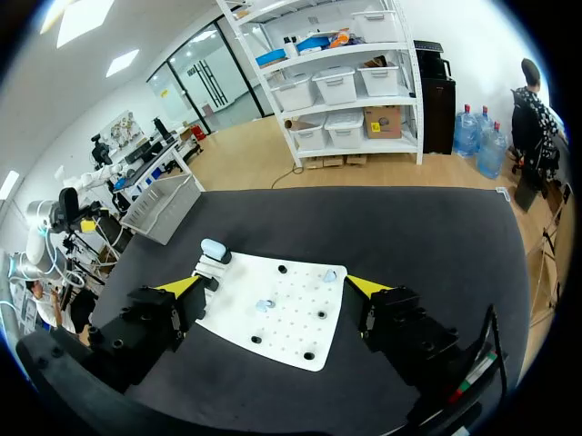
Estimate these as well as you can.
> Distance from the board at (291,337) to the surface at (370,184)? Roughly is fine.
around 139 cm
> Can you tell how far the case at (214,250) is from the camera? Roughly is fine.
around 32 cm
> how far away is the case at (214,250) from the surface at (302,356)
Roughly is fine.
around 23 cm
